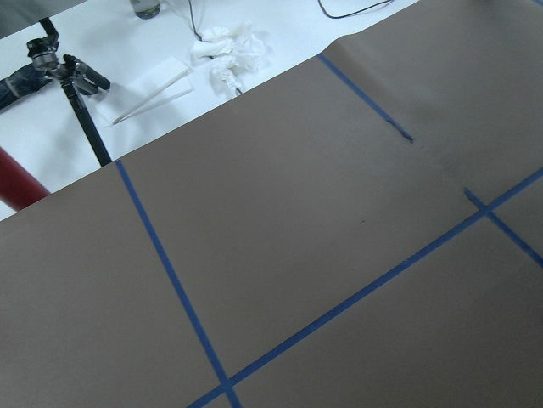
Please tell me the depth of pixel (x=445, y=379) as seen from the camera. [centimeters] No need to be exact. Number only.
44
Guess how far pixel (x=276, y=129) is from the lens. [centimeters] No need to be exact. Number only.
64
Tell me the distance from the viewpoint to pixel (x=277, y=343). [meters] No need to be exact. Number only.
0.48
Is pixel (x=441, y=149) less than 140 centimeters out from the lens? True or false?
True
